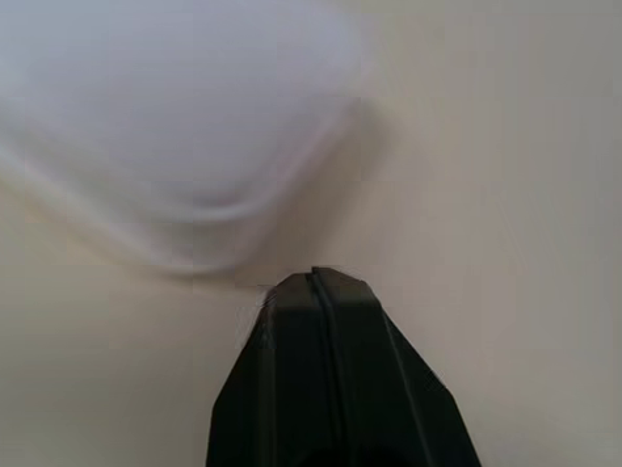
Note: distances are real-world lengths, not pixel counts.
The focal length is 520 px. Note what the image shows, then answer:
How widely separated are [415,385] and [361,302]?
0.047ft

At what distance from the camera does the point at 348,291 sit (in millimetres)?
78

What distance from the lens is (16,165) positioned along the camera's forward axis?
10.5cm

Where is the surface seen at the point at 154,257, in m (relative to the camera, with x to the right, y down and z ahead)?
(-0.032, 0.005, 0.103)

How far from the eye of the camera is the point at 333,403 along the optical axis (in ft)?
0.197

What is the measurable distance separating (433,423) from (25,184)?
9.2 cm

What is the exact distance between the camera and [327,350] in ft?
0.217

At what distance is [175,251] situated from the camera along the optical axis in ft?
0.340

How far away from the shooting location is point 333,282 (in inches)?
3.25

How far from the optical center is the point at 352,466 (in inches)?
2.23

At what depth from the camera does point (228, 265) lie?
106 mm

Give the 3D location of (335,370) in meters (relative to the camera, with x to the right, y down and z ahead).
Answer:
(0.003, 0.017, 0.063)

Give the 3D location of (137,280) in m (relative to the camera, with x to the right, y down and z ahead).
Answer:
(-0.035, 0.009, 0.100)

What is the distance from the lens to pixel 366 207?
0.426 feet
